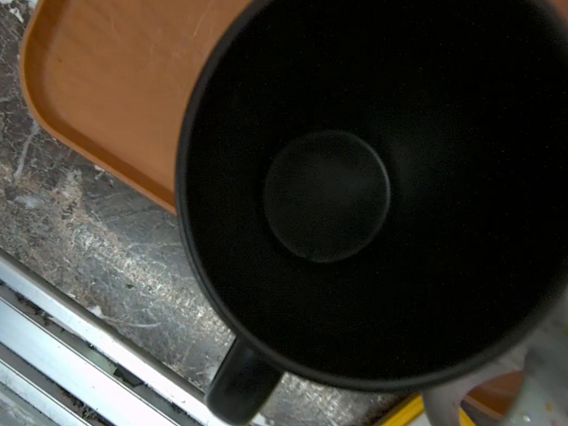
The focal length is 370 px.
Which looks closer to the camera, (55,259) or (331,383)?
(331,383)

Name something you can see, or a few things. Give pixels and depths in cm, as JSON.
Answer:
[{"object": "tray", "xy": [109, 29], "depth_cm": 18.3}]

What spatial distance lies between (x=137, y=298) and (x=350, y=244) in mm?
112

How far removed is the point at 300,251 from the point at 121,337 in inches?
4.29

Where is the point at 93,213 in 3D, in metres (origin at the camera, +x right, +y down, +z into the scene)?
(-0.102, 0.000, 0.186)

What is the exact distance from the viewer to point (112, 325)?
0.609 ft

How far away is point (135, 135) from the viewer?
0.599 ft

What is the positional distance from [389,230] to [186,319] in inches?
4.25

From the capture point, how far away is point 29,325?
18.5 centimetres

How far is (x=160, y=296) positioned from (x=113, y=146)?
77 mm

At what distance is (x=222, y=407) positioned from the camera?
0.330ft

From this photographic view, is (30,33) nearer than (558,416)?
No

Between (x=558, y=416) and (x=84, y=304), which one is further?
(x=84, y=304)

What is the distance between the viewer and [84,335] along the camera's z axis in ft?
0.605

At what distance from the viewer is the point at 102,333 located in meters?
0.185

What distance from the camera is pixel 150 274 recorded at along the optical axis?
0.610 feet

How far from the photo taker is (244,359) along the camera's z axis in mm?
98

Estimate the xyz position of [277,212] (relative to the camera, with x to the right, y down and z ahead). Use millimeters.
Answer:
(-4, 0, 174)
